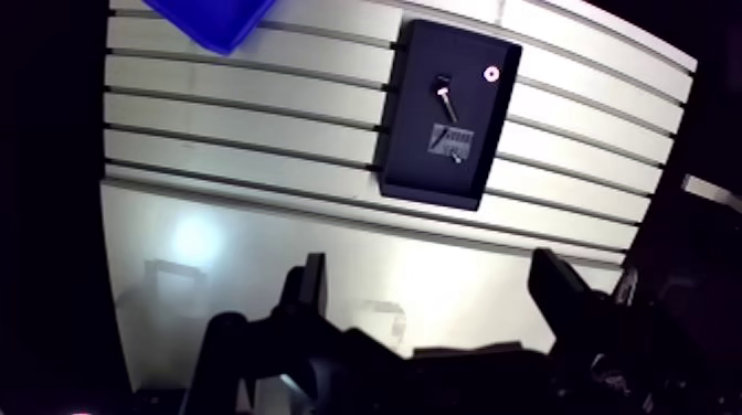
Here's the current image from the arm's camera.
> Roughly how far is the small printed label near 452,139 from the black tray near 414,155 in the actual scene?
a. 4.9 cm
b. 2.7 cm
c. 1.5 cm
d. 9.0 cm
a. 4.9 cm
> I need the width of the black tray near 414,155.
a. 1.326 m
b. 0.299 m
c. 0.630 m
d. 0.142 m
d. 0.142 m
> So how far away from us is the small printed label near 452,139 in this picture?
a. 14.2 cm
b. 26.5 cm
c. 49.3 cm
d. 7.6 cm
c. 49.3 cm
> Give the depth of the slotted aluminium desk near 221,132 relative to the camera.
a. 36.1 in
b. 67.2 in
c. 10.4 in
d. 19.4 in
d. 19.4 in
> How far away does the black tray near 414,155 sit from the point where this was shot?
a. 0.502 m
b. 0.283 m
a. 0.502 m
